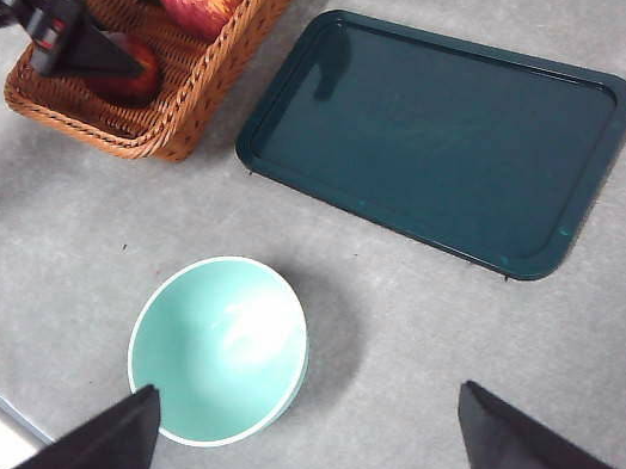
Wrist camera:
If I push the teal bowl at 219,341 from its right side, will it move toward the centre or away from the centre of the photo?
Away from the centre.

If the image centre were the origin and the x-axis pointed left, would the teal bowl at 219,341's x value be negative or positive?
Positive.

